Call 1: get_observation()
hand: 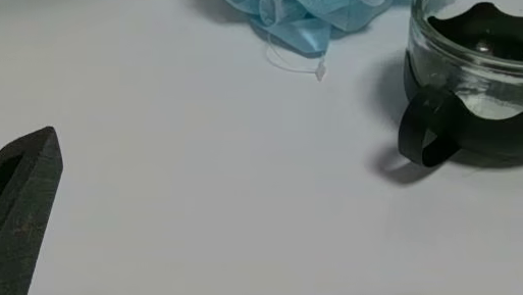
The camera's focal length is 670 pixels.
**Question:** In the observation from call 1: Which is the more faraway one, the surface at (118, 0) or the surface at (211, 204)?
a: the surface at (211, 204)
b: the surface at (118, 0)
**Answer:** b

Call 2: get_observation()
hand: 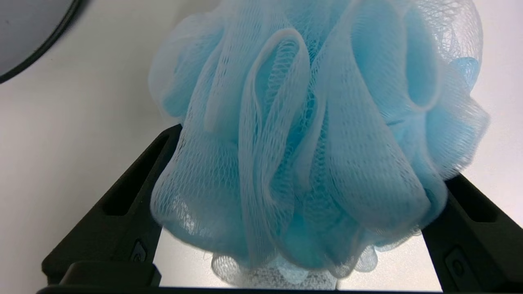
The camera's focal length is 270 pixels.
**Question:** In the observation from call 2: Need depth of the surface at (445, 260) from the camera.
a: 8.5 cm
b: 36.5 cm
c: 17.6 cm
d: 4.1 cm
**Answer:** a

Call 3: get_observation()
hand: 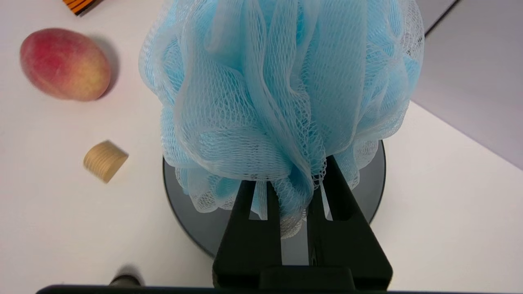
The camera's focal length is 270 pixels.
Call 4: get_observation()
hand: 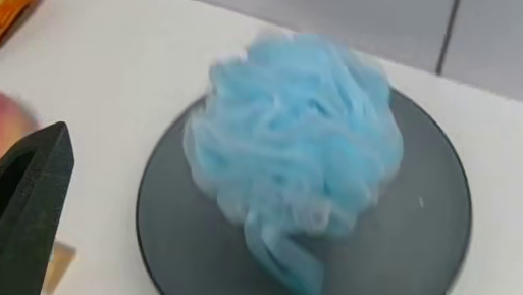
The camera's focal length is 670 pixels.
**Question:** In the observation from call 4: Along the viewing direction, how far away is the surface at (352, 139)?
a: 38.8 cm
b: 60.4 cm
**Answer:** a

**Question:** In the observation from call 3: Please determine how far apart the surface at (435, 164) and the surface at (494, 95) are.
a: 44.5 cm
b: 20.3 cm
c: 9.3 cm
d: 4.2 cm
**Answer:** c

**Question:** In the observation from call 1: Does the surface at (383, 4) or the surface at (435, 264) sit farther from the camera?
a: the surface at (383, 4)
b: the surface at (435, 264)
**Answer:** a

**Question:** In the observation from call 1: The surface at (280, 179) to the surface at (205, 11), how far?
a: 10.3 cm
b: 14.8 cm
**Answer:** b

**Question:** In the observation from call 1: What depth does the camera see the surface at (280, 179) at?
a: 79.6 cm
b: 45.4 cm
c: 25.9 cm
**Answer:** c

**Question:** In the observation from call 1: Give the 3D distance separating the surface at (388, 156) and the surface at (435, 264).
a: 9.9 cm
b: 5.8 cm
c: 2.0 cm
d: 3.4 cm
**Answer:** b

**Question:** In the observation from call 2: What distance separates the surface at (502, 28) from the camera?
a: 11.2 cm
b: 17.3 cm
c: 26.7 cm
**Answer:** b

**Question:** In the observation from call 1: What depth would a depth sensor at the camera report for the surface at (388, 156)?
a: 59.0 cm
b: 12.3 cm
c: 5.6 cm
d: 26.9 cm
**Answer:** d

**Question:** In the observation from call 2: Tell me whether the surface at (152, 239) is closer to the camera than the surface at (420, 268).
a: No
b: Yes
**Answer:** b

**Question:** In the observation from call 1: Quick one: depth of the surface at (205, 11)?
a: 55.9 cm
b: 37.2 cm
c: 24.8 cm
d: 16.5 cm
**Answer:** b

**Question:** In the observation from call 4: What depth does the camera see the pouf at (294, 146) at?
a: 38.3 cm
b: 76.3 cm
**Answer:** a

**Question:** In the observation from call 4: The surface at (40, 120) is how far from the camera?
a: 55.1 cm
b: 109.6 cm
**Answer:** a

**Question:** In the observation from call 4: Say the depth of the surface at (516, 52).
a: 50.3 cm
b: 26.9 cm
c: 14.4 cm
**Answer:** a

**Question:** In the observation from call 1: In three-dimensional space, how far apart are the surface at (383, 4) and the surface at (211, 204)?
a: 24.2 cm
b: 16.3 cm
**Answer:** b

